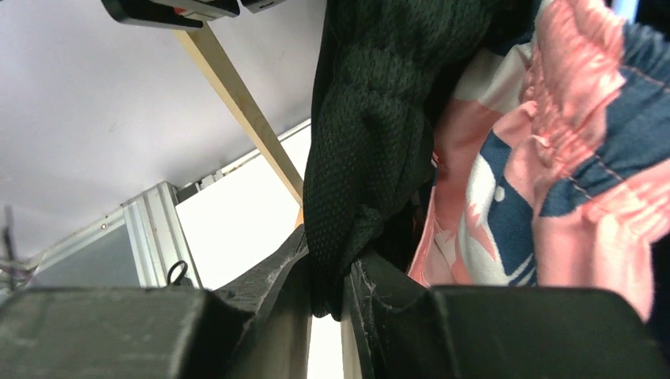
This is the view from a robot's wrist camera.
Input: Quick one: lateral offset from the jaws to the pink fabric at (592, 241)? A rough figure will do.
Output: Right by 8 centimeters
